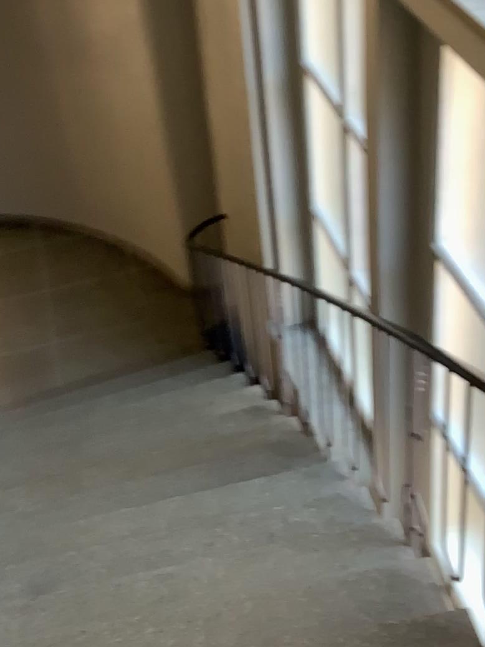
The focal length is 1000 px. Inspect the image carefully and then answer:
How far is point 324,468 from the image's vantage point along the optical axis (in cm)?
439

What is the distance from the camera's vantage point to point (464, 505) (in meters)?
3.76

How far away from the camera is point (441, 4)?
2516 millimetres

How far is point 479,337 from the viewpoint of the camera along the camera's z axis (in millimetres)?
3324

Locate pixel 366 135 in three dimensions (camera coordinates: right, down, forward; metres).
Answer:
(0.43, -0.65, 3.47)

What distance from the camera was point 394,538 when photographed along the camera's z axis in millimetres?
3591

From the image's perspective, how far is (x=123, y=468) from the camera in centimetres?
479

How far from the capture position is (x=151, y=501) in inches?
170

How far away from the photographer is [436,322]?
3.69 meters

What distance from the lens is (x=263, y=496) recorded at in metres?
4.20
